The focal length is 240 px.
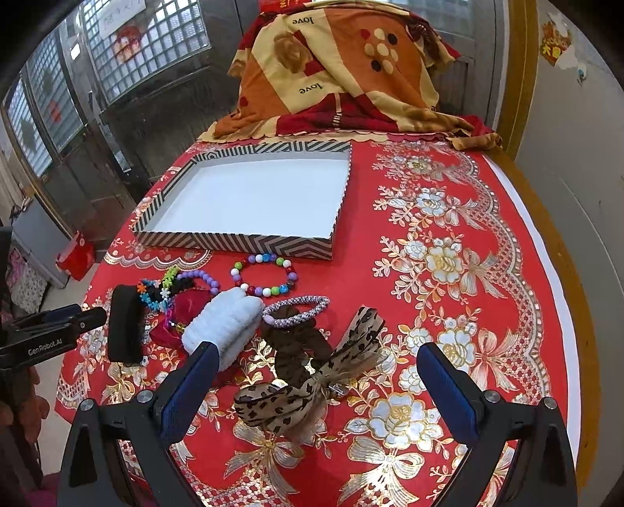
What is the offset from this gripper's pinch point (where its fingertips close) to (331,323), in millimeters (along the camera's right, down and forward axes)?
(15, 8, 100)

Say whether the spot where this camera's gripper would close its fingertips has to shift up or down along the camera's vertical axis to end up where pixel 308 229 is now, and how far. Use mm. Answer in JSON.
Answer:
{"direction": "up", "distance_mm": 95}

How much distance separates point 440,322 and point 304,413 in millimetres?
153

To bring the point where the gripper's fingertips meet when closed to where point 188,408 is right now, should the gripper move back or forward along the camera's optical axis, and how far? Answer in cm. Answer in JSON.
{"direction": "back", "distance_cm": 5.6}

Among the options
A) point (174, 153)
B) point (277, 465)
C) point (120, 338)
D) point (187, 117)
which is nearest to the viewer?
point (277, 465)

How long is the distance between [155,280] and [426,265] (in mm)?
340

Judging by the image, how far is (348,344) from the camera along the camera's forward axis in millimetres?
182

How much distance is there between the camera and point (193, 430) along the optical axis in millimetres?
178

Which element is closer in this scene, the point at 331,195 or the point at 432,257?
the point at 432,257

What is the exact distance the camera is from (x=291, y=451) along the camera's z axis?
0.543 feet

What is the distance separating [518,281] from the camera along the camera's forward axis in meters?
0.221

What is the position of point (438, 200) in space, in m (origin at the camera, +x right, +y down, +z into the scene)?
(0.185, -0.113, 0.312)

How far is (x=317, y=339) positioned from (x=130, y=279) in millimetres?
310

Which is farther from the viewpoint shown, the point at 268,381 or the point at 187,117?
the point at 187,117

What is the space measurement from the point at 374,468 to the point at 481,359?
0.469 ft

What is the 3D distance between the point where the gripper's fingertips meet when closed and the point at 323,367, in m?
0.069

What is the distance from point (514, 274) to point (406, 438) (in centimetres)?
23.5

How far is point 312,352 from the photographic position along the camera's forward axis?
20.2cm

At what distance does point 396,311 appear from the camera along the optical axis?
0.748 feet

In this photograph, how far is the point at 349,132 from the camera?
449mm

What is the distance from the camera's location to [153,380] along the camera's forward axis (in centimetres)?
20.8

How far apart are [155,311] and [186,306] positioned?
7.5 cm

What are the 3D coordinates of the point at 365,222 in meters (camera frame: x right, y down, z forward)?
(0.065, -0.069, 0.299)

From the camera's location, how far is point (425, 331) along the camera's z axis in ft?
0.695

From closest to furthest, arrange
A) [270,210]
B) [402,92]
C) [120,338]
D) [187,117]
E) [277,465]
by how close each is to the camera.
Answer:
[277,465] < [120,338] < [270,210] < [402,92] < [187,117]

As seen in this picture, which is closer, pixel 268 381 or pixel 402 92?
pixel 268 381

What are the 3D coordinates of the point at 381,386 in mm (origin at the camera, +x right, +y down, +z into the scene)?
(58, 96, 190)
